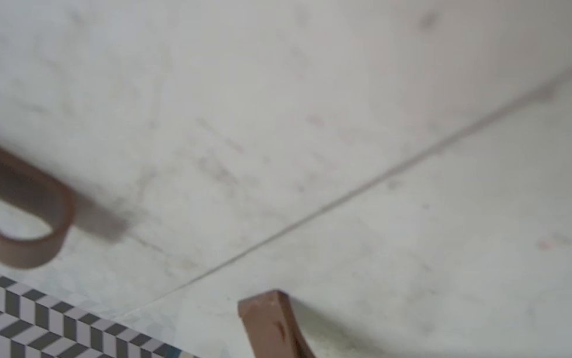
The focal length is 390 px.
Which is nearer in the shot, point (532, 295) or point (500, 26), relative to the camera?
point (500, 26)

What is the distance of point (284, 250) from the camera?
0.067 metres

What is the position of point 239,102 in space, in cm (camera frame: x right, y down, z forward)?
(-0.5, -0.8, 4.3)

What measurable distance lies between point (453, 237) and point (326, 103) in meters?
0.026

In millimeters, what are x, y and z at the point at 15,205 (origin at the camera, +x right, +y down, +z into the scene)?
(-43, 4, 63)

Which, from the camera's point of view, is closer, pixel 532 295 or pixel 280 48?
pixel 280 48

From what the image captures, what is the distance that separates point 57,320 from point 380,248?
62.2 centimetres

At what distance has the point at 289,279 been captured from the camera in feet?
0.250

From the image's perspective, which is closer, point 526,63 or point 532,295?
point 526,63

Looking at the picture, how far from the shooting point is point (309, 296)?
8.0 cm

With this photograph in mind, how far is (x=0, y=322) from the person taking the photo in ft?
1.715

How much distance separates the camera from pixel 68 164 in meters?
0.061

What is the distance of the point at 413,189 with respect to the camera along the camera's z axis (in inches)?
1.83

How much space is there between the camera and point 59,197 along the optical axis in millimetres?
64

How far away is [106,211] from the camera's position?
0.071 metres

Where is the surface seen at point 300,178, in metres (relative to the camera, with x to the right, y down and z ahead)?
(0.002, 0.000, 0.050)

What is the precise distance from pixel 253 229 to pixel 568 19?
47mm

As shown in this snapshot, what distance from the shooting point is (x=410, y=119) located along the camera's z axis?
3.9 centimetres

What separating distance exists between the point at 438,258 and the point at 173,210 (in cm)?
4.2

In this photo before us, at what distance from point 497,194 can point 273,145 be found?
2.6cm
